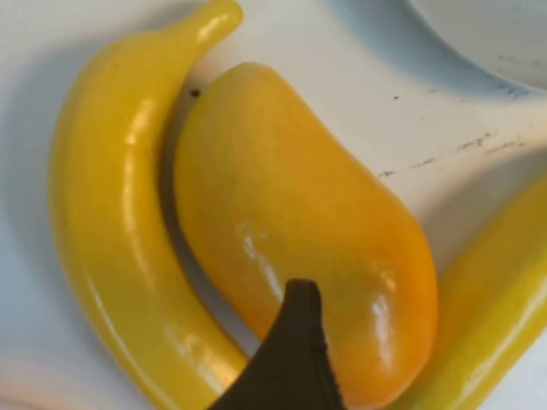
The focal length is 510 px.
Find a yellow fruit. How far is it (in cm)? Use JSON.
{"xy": [278, 205], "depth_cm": 15.0}
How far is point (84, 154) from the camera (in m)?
0.15
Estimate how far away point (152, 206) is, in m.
0.17
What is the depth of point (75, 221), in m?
0.16
